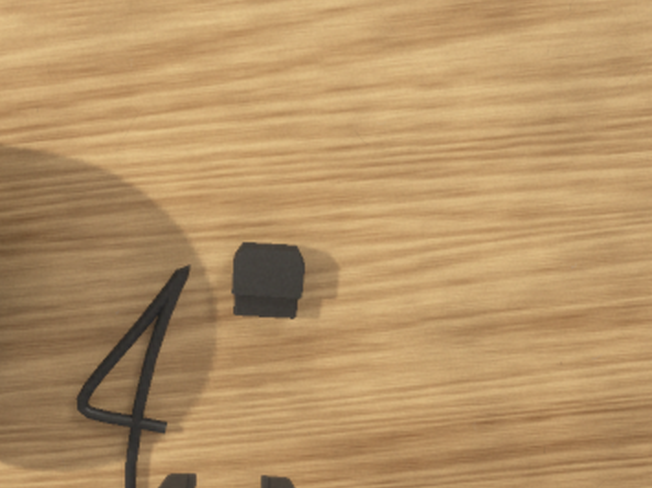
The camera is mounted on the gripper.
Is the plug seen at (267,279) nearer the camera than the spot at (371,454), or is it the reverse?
The plug seen at (267,279).
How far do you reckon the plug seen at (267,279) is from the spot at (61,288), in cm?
Approx. 9.0 cm.
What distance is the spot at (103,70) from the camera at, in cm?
Approx. 23.0 cm.
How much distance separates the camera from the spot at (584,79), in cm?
Approx. 25.5 cm.
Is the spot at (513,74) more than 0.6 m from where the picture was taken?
No.
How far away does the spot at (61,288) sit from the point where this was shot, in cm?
Approx. 25.7 cm.
